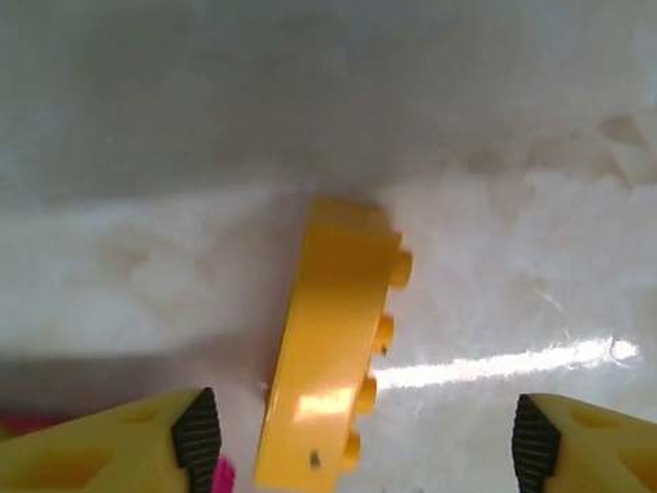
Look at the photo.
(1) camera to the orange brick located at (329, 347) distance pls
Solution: 116 mm
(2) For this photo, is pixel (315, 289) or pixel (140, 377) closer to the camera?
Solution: pixel (315, 289)
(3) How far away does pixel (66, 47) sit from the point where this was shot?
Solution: 129 mm
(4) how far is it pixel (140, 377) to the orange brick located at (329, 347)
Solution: 66 mm
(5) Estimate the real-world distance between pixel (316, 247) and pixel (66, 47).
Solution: 78 mm
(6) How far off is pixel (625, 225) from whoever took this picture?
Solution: 142 mm
